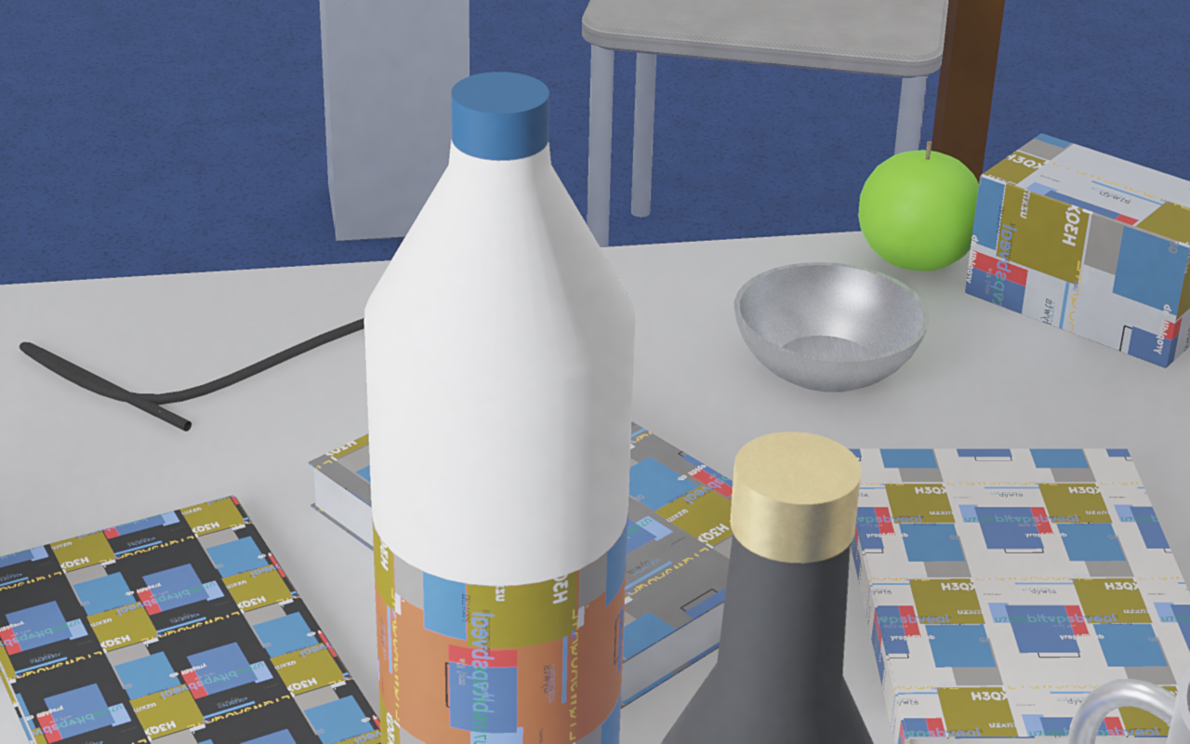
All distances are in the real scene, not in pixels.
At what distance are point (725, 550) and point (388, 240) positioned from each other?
86.77 inches

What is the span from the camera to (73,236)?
10.133 feet

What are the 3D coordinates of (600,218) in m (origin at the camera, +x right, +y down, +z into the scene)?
(0.007, -0.196, 2.756)

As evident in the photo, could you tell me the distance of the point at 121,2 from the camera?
380.9 cm

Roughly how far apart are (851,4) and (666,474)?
180.0 centimetres

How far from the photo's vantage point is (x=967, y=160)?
306.7 centimetres

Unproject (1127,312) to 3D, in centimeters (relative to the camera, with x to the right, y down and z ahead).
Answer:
(27.7, -3.1, 112.4)

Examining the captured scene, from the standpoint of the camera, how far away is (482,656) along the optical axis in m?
0.723

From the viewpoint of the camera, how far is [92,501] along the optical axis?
1.004 m

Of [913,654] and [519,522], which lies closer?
[519,522]

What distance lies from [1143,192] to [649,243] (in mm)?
1991

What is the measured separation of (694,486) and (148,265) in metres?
2.159

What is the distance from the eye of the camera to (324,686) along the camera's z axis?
877 mm

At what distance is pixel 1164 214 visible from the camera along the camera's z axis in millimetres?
1113

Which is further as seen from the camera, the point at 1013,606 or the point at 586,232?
the point at 1013,606

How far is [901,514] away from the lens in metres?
0.978

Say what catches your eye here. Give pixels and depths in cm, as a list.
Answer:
- bowl (830, 324): 113.9 cm

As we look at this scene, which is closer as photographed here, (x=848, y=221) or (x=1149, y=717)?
(x=1149, y=717)
